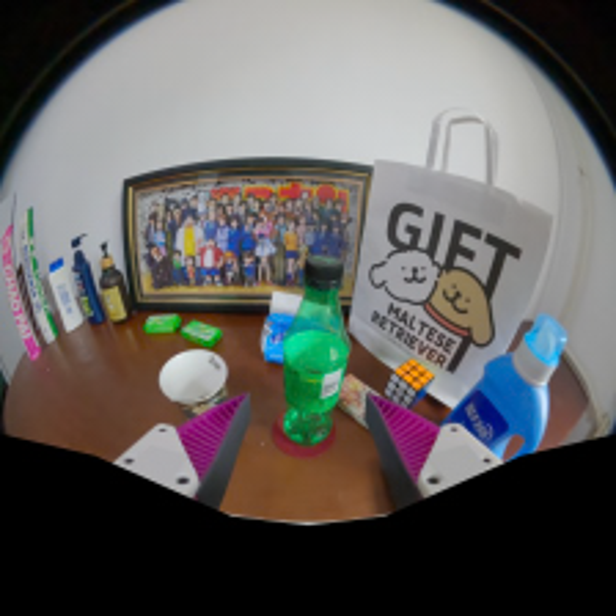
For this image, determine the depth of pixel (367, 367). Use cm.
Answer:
Around 43.5 centimetres.
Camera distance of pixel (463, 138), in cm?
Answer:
It's about 43.3 centimetres away.
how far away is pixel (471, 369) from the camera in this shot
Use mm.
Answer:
Around 295 millimetres.
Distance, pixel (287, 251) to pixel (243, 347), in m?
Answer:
Around 0.229 metres.
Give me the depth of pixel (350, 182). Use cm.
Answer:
Estimated at 47.5 centimetres.
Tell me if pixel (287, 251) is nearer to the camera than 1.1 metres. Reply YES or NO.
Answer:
YES
